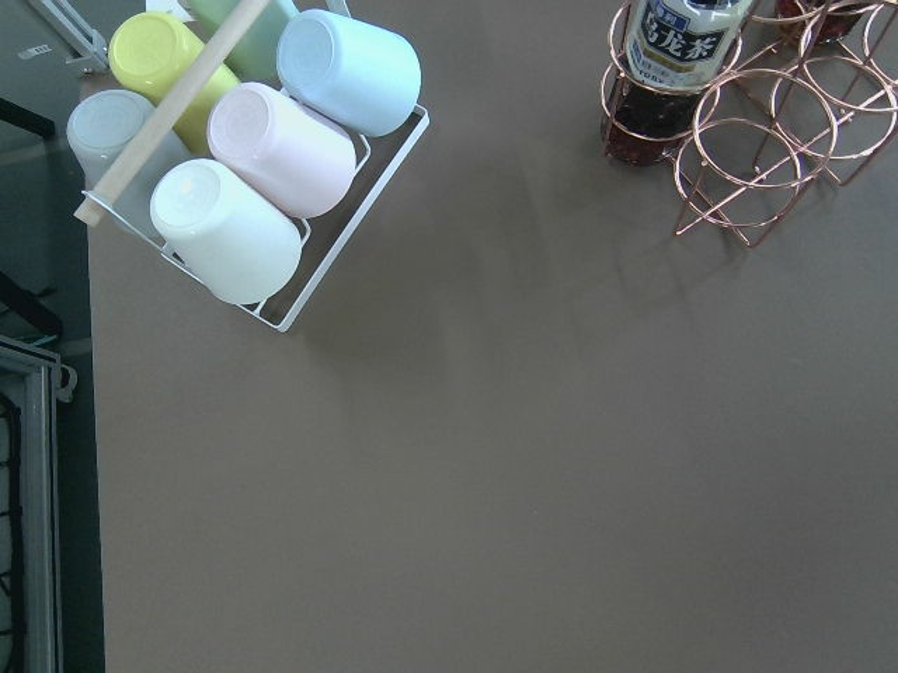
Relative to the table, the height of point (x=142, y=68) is 15.9 centimetres.
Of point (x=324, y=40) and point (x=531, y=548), point (x=324, y=40) is higher.
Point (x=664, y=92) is 10.7 centimetres above the table.
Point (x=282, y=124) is 15.4 centimetres above the table.
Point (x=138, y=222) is 13.2 centimetres above the table.
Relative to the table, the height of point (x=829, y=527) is 0.0 centimetres.
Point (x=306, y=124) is 13.7 centimetres above the table.
